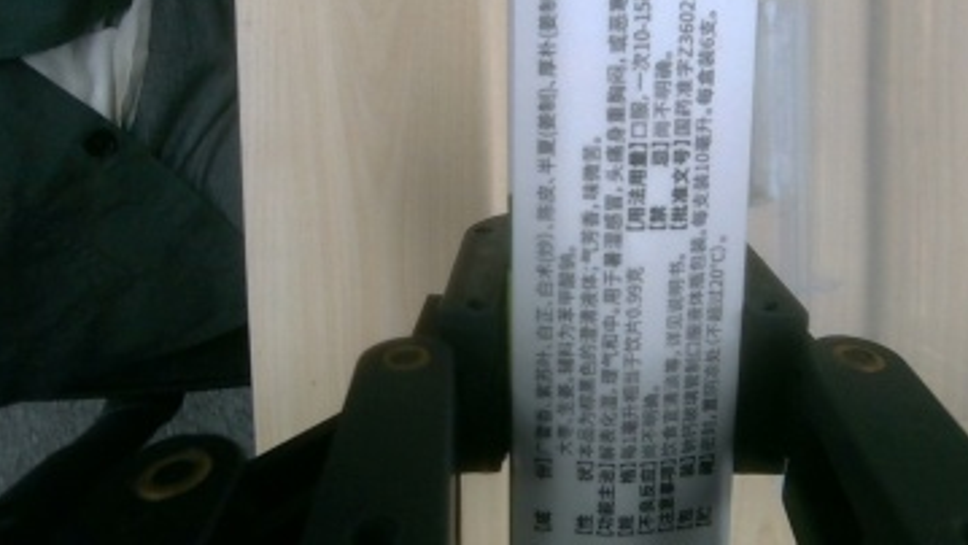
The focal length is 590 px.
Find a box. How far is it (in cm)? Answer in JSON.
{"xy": [632, 168], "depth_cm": 7.0}
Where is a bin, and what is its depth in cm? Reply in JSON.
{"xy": [942, 168], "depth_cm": 29.5}
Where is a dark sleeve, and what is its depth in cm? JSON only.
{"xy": [93, 233], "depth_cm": 33.4}
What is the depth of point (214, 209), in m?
0.37
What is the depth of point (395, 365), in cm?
7.1
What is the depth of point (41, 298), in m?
0.33
